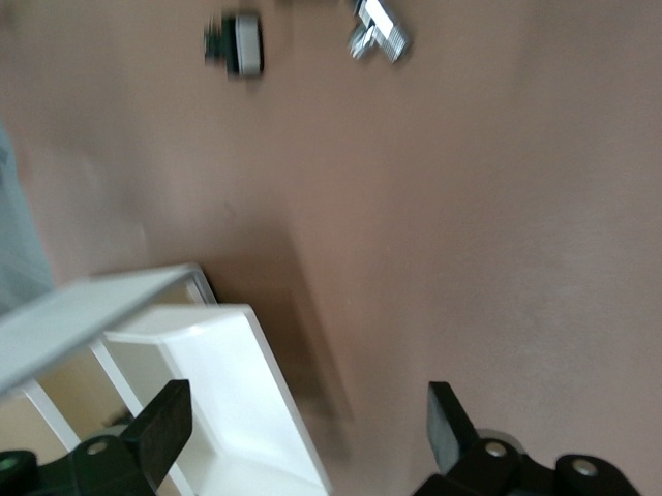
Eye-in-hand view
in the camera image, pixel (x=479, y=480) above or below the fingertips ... below
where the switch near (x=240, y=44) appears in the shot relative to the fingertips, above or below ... above
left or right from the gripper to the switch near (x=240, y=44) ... left
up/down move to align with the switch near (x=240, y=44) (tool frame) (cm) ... up by 22.4
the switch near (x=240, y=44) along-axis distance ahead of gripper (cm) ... 19.7
